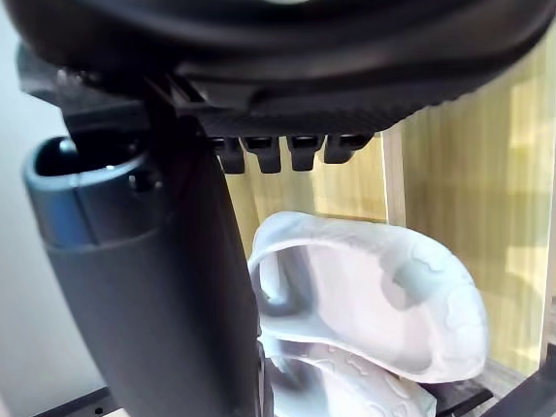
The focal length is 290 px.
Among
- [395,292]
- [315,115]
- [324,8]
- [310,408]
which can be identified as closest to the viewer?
[324,8]

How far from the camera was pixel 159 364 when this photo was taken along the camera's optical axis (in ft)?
0.20

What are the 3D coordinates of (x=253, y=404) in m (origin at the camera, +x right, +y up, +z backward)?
(-0.007, -0.054, -0.079)

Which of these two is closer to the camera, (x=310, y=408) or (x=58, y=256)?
(x=58, y=256)

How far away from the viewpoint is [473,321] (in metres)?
0.12

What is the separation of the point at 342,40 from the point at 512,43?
0.03 meters

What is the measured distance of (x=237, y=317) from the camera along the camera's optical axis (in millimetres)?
71

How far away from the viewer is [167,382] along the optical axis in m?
0.06

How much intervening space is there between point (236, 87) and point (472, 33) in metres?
0.04

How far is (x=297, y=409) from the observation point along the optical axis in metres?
0.22

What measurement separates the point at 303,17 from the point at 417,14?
0.02 meters

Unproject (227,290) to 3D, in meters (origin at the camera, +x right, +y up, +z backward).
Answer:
(-0.012, -0.019, -0.067)

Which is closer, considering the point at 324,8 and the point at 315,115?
the point at 324,8

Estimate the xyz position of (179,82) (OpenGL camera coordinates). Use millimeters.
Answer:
(-18, 23, -54)

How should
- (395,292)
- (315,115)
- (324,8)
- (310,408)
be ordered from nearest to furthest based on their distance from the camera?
(324,8) < (315,115) < (395,292) < (310,408)

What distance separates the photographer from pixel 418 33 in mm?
48

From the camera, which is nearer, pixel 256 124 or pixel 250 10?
pixel 250 10

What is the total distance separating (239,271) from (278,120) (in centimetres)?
3.7

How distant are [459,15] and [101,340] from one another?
0.285 ft

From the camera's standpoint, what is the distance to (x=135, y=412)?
0.07 metres

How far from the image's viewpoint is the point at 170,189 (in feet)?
0.16

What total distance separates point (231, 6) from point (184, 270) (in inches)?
1.76

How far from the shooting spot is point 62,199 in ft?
0.15
